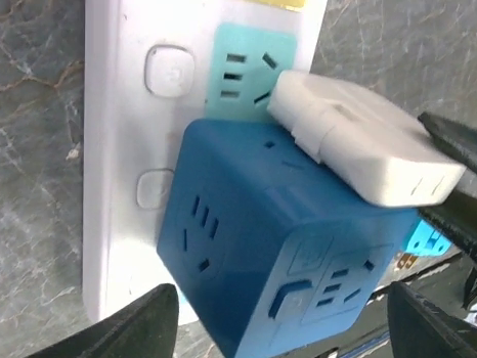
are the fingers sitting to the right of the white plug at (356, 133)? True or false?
false
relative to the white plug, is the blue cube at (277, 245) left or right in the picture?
left
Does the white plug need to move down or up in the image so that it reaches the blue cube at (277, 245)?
down
